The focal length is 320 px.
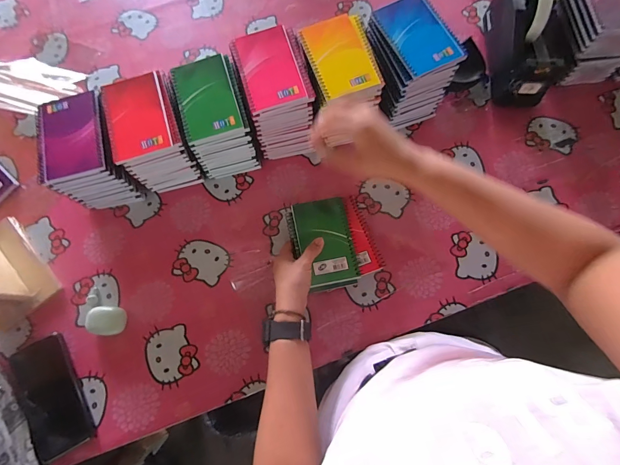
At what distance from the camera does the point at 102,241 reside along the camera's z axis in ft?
1.77

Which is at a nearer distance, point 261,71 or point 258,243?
point 261,71

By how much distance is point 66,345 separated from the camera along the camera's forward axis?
49.1 cm

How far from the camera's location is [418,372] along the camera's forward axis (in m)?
0.31

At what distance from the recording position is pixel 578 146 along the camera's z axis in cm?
54.0

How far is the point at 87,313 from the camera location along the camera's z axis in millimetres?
500

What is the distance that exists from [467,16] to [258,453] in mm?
809

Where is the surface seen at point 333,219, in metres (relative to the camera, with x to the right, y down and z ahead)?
(0.038, -0.020, 0.498)

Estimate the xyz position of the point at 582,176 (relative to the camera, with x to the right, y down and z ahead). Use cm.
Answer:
(46.1, -9.4, 52.7)

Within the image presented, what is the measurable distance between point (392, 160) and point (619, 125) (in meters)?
0.51

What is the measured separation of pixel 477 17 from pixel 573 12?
16.1 cm

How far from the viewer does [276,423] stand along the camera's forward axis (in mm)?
350

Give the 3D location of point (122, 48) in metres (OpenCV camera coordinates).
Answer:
(-0.366, -0.360, 0.644)

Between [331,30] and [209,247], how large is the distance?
38.3 centimetres

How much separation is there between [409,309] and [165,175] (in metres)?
0.44

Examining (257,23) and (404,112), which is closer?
(404,112)

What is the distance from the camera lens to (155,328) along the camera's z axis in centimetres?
49.9

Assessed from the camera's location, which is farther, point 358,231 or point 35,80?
point 35,80

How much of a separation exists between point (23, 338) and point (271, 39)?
593 mm

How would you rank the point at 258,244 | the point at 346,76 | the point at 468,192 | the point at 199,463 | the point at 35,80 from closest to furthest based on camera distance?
the point at 468,192 → the point at 346,76 → the point at 258,244 → the point at 35,80 → the point at 199,463

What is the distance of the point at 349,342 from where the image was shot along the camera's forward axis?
0.48 m

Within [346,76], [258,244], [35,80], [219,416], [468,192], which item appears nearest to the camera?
[468,192]

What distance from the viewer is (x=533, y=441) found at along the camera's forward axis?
0.19 metres
